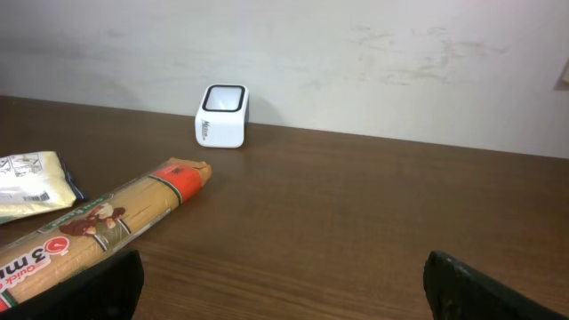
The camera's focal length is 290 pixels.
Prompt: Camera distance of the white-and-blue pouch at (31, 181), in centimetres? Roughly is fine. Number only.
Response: 38

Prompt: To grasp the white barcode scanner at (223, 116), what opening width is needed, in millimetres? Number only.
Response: 90

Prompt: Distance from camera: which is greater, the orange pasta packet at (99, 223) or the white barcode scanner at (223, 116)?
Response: white barcode scanner

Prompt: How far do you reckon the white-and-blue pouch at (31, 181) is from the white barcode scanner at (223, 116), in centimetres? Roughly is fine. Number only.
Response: 29

